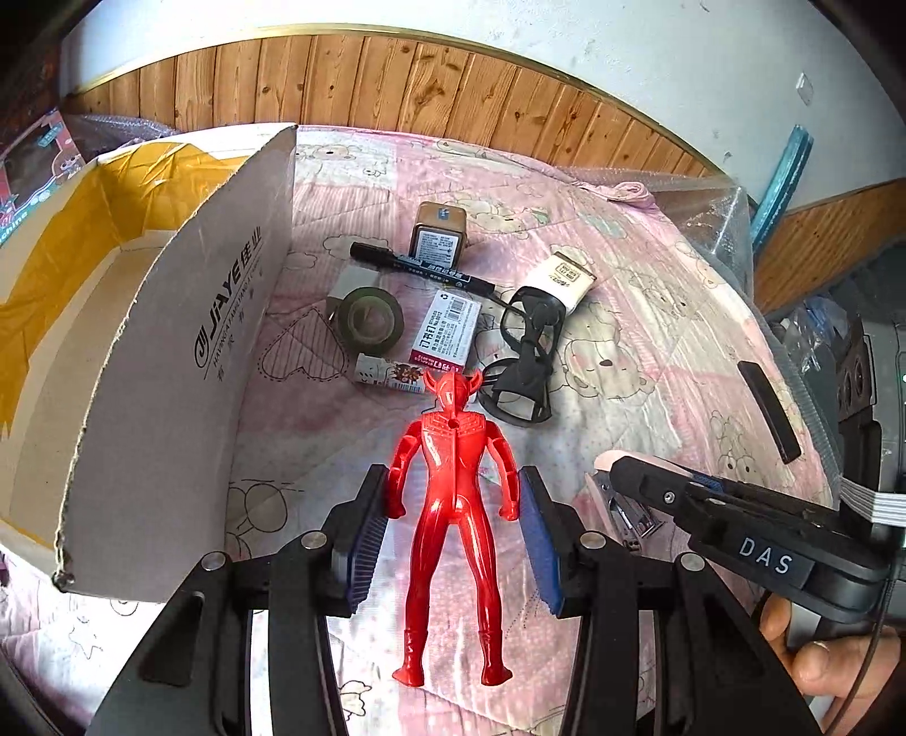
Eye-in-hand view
> I need the width of the tape roll at (369, 323). Tell me briefly.
Something like 4.7 centimeters.
> How far away does the tape roll at (369, 323) sit from the point where this was shot? Answer in a sentence.
It's roughly 23.6 centimeters from the lens.
